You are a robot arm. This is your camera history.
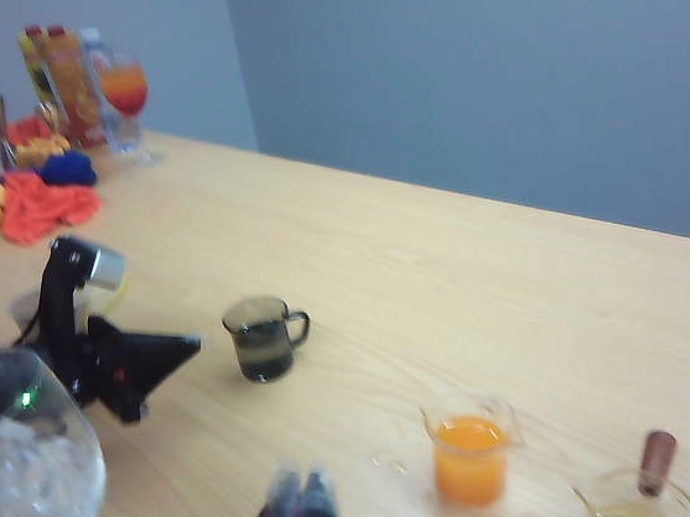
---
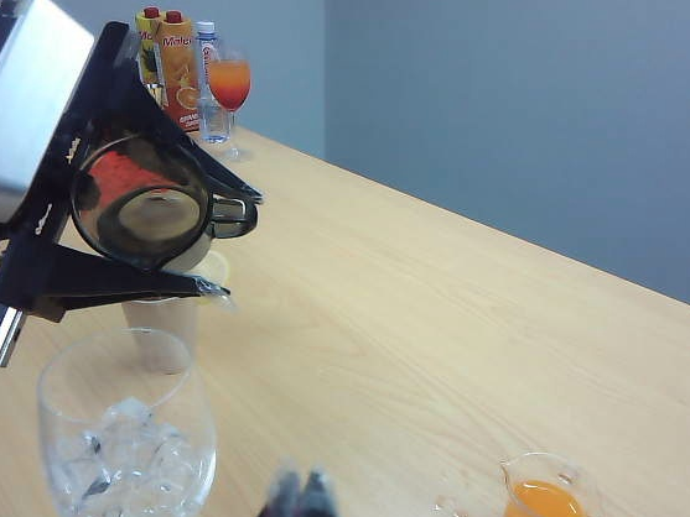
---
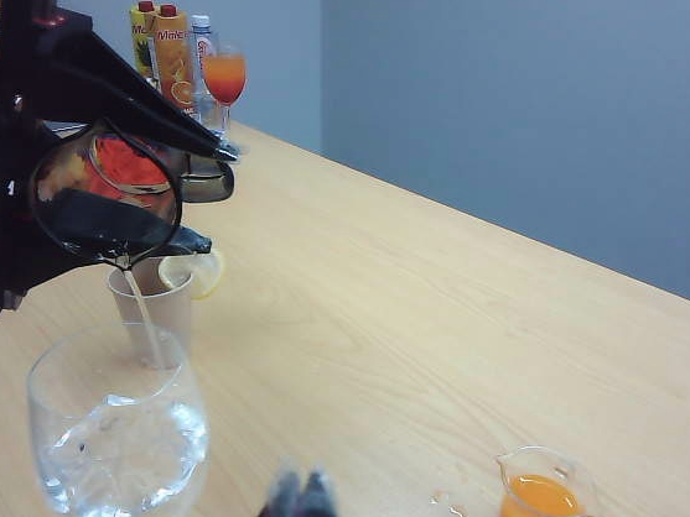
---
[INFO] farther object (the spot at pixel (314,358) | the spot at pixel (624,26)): The spot at pixel (624,26).
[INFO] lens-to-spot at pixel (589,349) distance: 0.6 m.
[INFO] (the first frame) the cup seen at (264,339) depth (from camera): 0.5 m.
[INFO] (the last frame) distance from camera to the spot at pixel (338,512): 0.4 m.
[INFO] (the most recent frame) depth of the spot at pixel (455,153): 1.9 m.
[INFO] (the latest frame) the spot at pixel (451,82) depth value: 1.9 m.
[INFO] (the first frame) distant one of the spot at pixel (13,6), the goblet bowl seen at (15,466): The spot at pixel (13,6).
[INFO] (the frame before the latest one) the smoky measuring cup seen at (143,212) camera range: 0.3 m.
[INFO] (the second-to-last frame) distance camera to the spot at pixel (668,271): 1.5 m.
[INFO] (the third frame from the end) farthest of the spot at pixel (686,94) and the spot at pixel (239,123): The spot at pixel (239,123).
